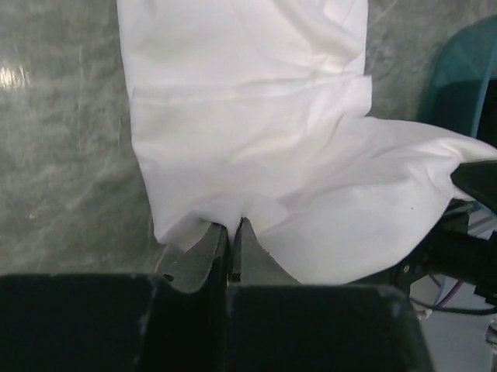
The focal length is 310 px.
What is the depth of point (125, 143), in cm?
20.3
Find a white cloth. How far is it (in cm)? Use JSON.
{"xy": [249, 91], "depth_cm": 23.9}
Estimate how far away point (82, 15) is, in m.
0.18
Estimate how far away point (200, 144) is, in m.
0.22
